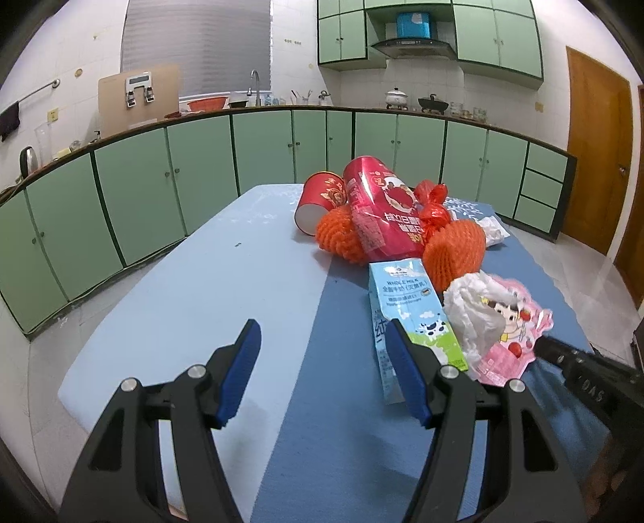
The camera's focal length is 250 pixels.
Checking: how far is the blue table at <201, 290> from my camera right now?

approx. 0.247 meters

Can you measure the red shiny bag at <382, 209> to the red paper cup at <322, 201>?

approx. 0.095 meters

camera to the red shiny bag at <382, 209> distance pls

approx. 0.245 meters

Which is nearer in depth, the red paper cup at <322, 201> or the milk carton at <407, 306>?

the milk carton

Tell me how far it is between the spot at <296, 274> and the milk carton at <407, 306>.

approx. 0.131 meters

